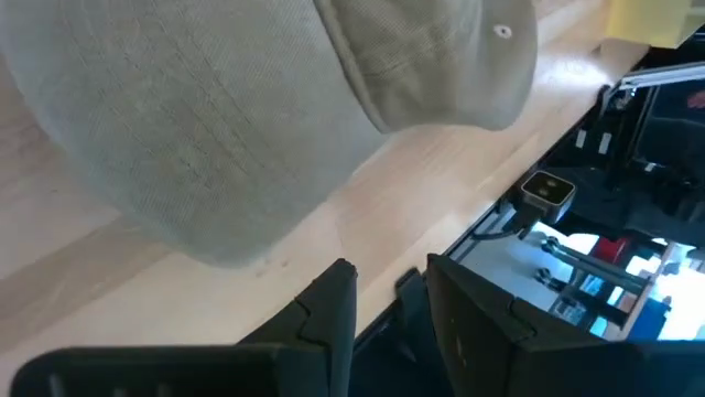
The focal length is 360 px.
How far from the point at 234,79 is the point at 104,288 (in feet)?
0.343

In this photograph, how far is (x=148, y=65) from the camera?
82 mm

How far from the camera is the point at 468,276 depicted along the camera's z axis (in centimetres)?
8.7

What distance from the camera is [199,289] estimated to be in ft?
0.549

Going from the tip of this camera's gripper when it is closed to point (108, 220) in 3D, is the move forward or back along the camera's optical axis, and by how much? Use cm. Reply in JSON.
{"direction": "forward", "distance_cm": 2.1}

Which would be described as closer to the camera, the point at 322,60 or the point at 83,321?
the point at 322,60

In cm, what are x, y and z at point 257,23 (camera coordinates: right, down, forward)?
(-2.4, -4.4, 8.7)

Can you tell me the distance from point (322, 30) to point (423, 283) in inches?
10.06

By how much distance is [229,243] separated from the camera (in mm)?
112

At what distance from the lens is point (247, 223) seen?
11.3cm

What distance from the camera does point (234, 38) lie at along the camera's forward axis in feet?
0.284

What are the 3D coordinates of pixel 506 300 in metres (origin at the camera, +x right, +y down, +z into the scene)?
(0.031, 0.020, 0.074)

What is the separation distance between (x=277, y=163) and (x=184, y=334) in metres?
0.113

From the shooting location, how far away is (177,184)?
9.5cm

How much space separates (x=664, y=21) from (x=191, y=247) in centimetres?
49.0

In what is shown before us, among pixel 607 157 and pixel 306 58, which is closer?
pixel 306 58

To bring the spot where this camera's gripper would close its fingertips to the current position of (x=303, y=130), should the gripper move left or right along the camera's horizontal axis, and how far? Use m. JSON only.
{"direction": "left", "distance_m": 0.025}

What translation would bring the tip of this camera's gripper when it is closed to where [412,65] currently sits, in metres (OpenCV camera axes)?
(0.008, -0.062, 0.002)

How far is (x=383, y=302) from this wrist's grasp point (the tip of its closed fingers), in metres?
0.188

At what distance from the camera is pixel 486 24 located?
0.454 ft

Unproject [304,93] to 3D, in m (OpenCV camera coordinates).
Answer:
(-0.014, -0.031, 0.100)

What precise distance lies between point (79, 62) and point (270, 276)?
0.135 m

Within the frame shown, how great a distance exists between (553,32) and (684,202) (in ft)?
1.943

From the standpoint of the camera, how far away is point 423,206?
27.8cm

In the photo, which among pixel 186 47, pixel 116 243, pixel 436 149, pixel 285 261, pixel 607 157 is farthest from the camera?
pixel 607 157

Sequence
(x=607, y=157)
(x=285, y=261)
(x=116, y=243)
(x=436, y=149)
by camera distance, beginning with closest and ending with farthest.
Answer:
(x=116, y=243) → (x=285, y=261) → (x=436, y=149) → (x=607, y=157)

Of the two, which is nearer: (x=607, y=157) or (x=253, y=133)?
(x=253, y=133)
